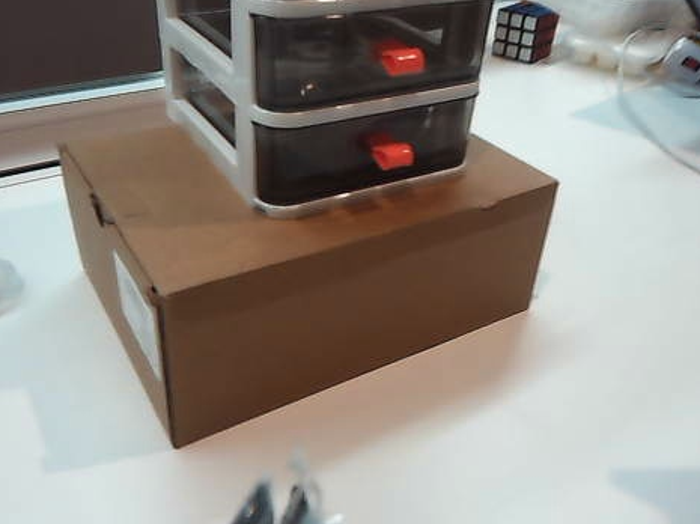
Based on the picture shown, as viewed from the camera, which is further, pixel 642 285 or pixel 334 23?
pixel 642 285

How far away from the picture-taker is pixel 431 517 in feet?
0.997

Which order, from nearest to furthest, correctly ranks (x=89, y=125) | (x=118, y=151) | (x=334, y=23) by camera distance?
(x=334, y=23), (x=118, y=151), (x=89, y=125)

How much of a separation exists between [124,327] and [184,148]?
106mm

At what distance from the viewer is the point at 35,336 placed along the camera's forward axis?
0.389m

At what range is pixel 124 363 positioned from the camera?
14.76 inches

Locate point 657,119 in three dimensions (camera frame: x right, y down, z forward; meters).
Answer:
(0.321, -0.149, 0.714)

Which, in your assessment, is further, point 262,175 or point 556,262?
point 556,262

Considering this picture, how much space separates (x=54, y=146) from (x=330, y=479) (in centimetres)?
41.8

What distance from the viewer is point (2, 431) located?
33.2cm

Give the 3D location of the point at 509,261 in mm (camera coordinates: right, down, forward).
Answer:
(93, -1, 399)

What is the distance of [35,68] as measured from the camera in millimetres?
650

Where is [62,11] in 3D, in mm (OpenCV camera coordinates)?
(-270, -236, 636)

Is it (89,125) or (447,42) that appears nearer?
(447,42)

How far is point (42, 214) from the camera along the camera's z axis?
1.631 feet

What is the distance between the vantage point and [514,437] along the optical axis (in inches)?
13.53

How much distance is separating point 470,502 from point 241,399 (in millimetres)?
116

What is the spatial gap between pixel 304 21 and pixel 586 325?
254 millimetres

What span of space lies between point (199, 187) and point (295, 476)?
15.1 cm

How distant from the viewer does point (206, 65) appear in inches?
13.65

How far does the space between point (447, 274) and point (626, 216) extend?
9.25 inches

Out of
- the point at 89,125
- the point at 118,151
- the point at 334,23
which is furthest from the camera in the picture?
the point at 89,125

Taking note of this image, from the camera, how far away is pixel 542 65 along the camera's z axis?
855 millimetres
